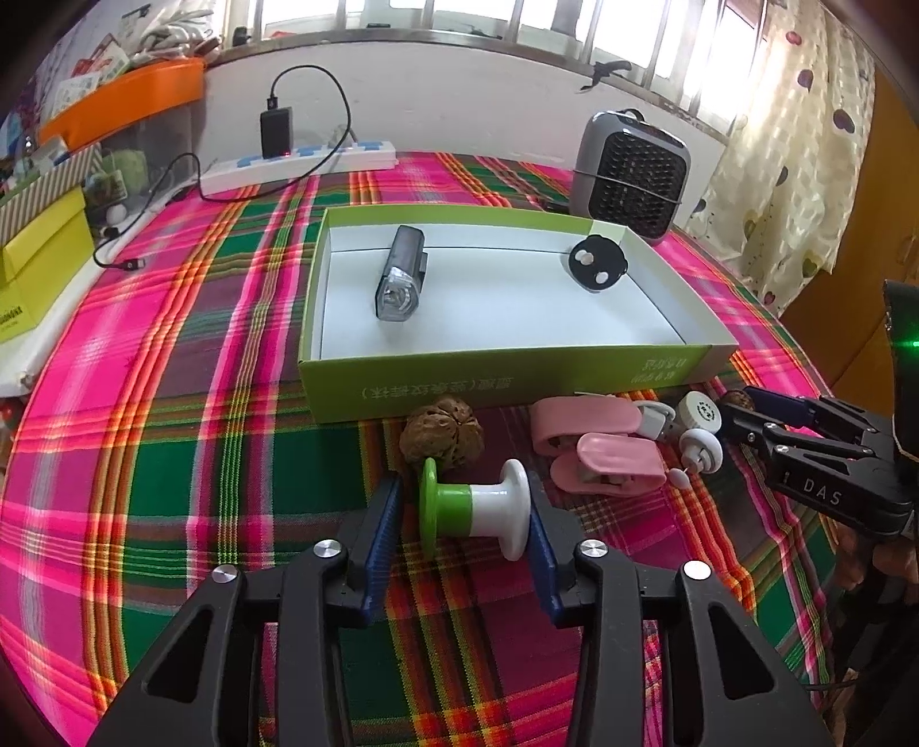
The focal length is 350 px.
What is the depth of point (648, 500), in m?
0.136
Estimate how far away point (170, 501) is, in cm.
10.3
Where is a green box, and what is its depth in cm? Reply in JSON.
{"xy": [506, 385], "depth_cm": 14.3}
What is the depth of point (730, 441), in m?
0.166
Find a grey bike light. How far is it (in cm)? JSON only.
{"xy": [400, 280], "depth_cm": 16.3}
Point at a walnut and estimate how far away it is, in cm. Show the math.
Pixel: (442, 433)
Edges: (402, 458), (477, 419)
Apparent size = sqrt((477 - 402)^2 + (458 - 419)^2) = 85 px
Actual size ≈ 3.0 cm
Depth = focal length * actual size / apparent size = 350 * 3.0 / 85 = 12.4 cm
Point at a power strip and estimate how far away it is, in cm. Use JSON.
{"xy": [299, 164], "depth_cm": 32.6}
